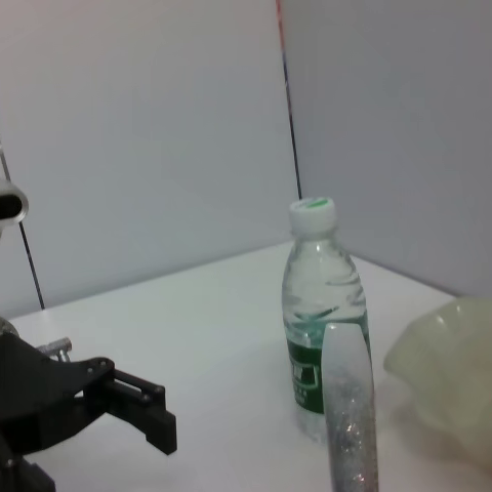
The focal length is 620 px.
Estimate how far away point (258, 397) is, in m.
0.541
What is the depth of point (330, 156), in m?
0.829
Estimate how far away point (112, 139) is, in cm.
83.2
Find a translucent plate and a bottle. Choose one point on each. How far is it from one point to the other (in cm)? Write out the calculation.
Translucent plate: at (456, 356), depth: about 49.8 cm
Bottle: at (322, 287), depth: about 42.2 cm
Difference across the image: about 13.5 cm
Depth difference = 49.8 - 42.2 = 7.6 cm
Total distance = sqrt(difference across the image^2 + depth difference^2) = sqrt(13.5^2 + 7.6^2) = 15.5 cm
